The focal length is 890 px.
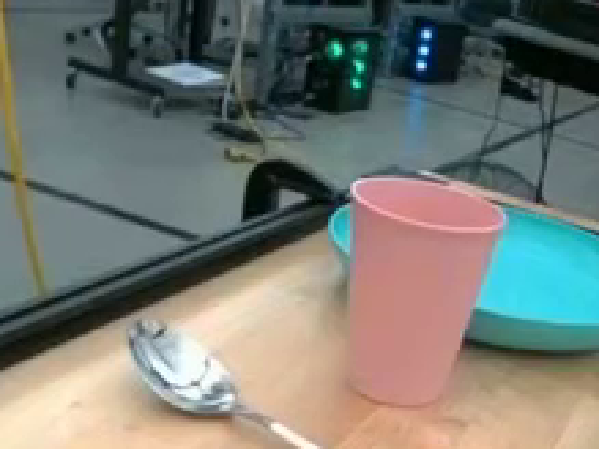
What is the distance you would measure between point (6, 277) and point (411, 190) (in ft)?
7.092

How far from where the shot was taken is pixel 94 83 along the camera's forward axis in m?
4.302

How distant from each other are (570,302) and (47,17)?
4590 millimetres

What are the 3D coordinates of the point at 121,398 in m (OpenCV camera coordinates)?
(-0.081, 0.083, 0.445)

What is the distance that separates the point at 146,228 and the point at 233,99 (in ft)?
4.186

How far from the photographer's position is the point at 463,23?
4.623 m

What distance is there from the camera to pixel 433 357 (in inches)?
18.43

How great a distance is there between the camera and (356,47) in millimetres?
4312

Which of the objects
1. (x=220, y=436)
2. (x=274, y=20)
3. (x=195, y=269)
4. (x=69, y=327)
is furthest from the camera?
(x=274, y=20)

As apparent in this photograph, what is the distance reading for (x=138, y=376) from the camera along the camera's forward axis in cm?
46.7

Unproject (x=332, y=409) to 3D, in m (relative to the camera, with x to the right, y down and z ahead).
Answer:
(0.017, 0.095, 0.463)

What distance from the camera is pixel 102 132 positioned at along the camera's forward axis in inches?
145.93

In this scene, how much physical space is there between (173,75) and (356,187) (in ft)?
12.131

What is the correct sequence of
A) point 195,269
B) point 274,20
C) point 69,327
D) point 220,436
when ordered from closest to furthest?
1. point 220,436
2. point 69,327
3. point 195,269
4. point 274,20

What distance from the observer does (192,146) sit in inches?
146.88

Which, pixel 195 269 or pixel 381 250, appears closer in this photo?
pixel 381 250

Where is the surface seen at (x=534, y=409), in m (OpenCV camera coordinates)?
(0.134, 0.106, 0.496)

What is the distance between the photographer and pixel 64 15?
4.935m

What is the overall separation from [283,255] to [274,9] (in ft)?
11.227

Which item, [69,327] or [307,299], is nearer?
[69,327]

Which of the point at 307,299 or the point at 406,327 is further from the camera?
the point at 307,299

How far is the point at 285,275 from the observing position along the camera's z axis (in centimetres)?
62.7

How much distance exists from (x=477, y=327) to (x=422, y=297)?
0.345 ft
